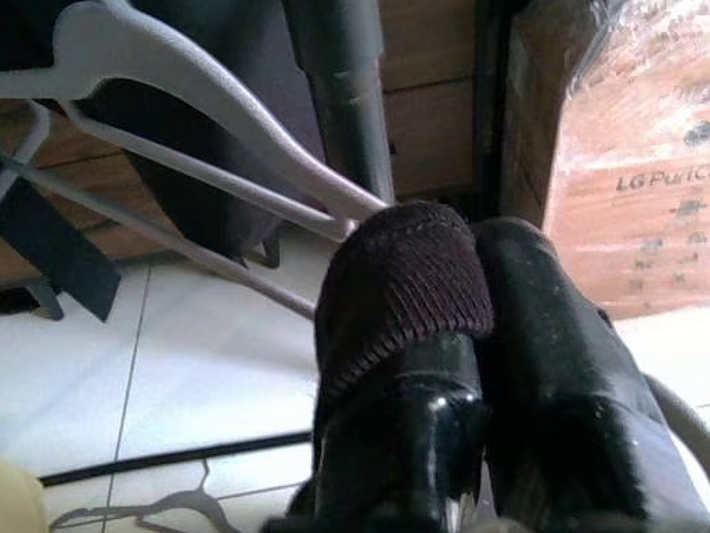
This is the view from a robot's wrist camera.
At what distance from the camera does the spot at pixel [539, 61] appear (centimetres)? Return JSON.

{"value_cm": 61.7}

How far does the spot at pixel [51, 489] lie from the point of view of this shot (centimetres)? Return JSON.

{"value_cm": 86.0}

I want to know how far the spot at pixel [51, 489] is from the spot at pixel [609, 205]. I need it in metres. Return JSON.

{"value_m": 0.895}

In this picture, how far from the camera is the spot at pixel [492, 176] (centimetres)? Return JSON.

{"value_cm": 89.8}

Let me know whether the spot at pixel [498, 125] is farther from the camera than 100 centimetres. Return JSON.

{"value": false}

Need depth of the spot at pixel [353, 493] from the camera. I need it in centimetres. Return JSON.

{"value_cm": 7.0}

